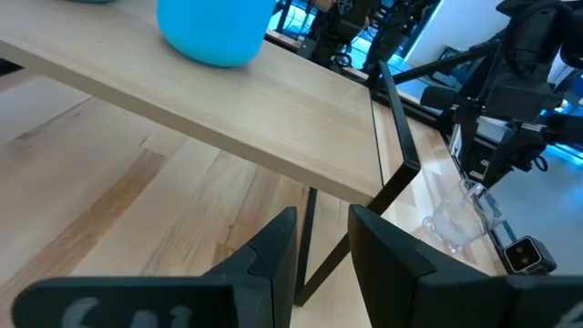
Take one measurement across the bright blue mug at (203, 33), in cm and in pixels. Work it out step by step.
Physical size ≈ 7.8 cm
Opposite edges: (161, 33), (263, 33)
Apparent size = 263 - 161 = 102 px
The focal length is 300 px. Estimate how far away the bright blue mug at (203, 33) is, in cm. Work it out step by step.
Distance from the camera = focal length · physical size / apparent size = 300 · 7.8 / 102 = 22.9 cm
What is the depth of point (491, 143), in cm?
82.5
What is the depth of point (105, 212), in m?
0.27
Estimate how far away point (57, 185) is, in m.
0.27
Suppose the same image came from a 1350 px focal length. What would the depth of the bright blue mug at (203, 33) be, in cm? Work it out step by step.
Distance from the camera = focal length · physical size / apparent size = 1350 · 7.8 / 102 = 103.2 cm
